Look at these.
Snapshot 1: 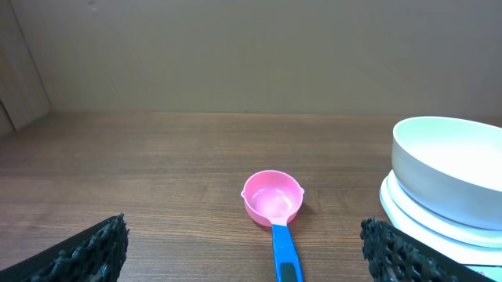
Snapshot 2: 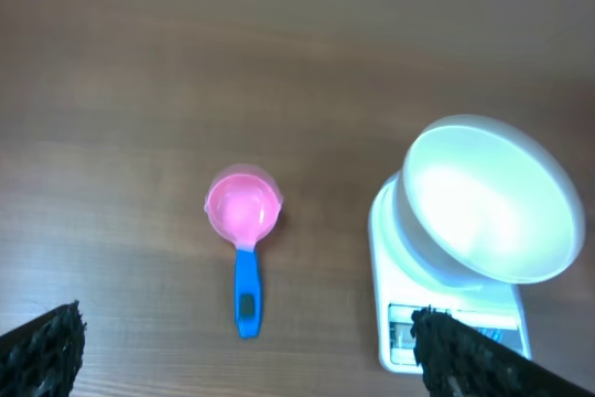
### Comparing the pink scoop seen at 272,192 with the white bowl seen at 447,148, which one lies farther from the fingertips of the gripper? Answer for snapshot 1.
The white bowl.

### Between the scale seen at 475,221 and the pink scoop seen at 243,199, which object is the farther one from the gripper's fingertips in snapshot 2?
The scale.

